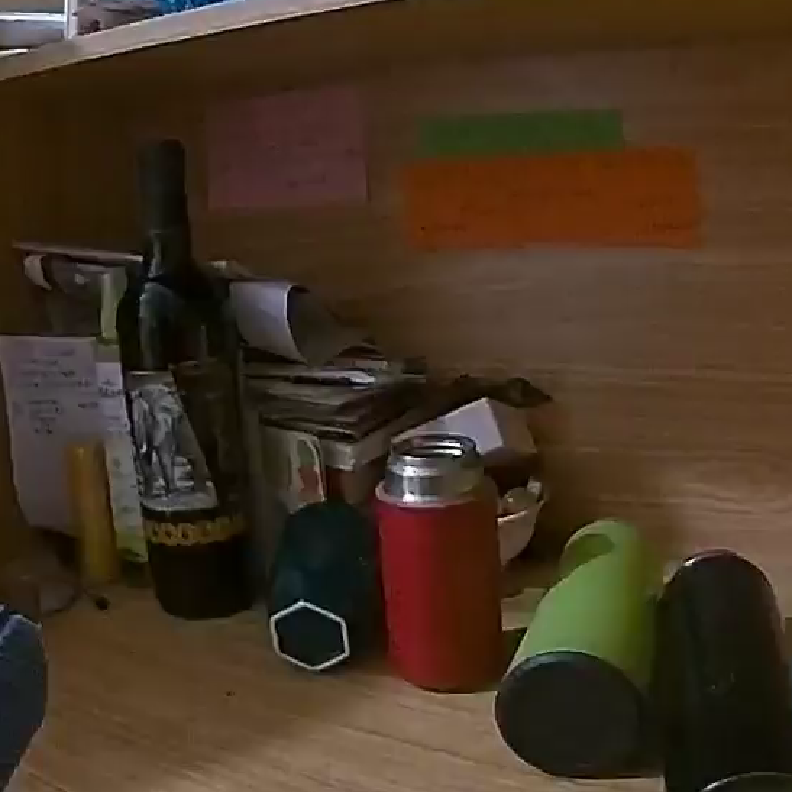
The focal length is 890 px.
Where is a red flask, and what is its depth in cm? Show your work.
Pixel: (433, 506)
Edges: (431, 436), (446, 689)
Size in the image = √((446 - 431)² + (689 - 436)²) = 253 px
True size ≈ 13.3 cm
Distance from the camera = focal length × true size / size in the image = 890 × 13.3 / 253 = 46.8 cm
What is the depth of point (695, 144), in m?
0.535
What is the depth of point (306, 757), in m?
0.394
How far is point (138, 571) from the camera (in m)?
0.606
